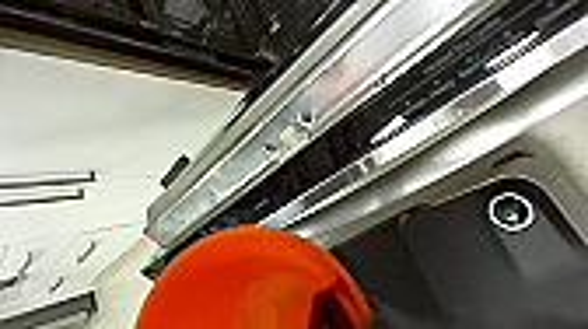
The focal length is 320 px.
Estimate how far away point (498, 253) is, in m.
0.482
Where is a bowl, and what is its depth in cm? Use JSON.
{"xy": [250, 281], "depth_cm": 14.7}
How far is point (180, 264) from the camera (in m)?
0.135
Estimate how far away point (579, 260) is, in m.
0.420
